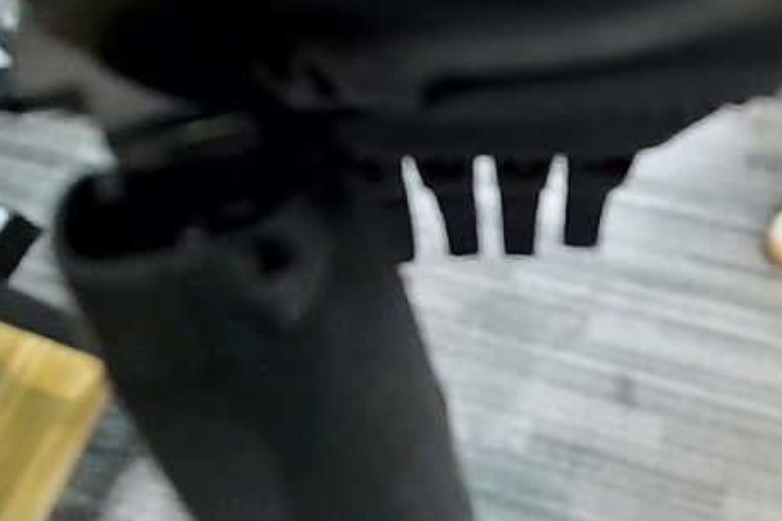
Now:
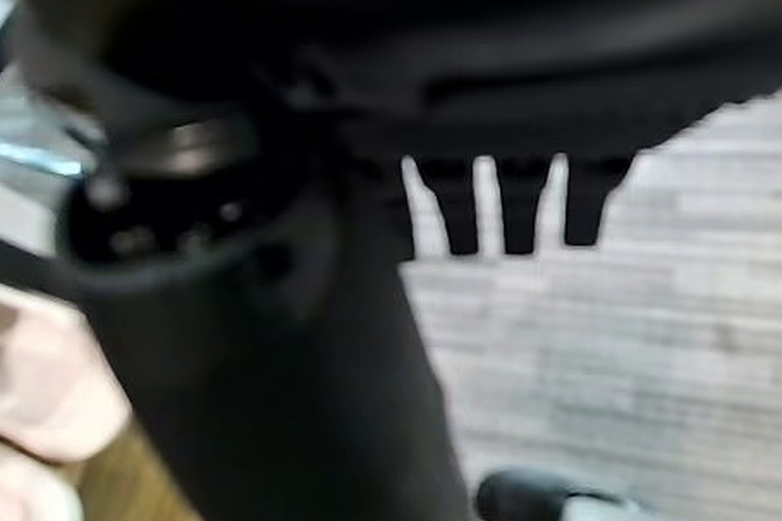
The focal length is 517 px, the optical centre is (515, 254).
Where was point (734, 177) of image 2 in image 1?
[658, 233]
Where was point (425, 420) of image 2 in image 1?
on the gripper
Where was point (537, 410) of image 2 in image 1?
hidden
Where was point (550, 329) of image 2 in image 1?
[454, 357]
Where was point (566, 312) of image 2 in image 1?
[473, 342]
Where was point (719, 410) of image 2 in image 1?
[608, 464]
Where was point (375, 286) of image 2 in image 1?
on the gripper
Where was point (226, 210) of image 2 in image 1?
on the gripper
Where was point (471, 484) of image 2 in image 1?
hidden
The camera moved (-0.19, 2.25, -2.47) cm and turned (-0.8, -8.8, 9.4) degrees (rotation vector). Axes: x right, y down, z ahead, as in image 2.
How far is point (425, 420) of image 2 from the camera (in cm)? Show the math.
Match in image 1: it moves with the camera, so can't triangulate
Estimated depth: about 7.8 cm
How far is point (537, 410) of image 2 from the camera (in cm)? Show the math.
Match in image 1: hidden, so can't triangulate
Estimated depth: about 60.0 cm
